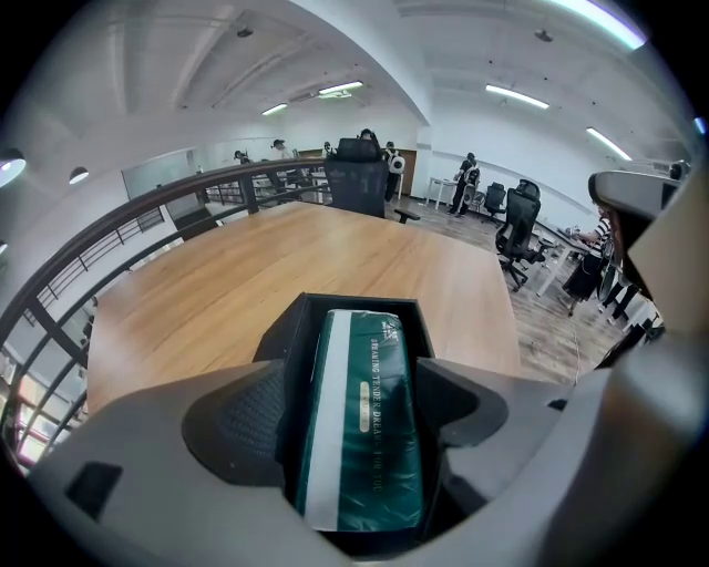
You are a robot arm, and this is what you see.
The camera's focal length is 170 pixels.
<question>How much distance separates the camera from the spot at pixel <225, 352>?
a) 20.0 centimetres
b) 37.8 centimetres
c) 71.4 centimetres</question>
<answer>a)</answer>
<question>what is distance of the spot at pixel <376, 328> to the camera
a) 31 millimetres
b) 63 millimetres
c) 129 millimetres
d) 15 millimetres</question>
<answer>c)</answer>
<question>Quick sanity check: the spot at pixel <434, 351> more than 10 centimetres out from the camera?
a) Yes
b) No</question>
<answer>a)</answer>
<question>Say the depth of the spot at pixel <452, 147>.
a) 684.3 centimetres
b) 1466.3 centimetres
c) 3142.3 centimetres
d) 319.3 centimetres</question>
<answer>d)</answer>
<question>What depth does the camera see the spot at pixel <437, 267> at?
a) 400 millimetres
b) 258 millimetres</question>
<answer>a)</answer>
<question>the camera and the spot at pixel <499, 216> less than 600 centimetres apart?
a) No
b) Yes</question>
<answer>b)</answer>
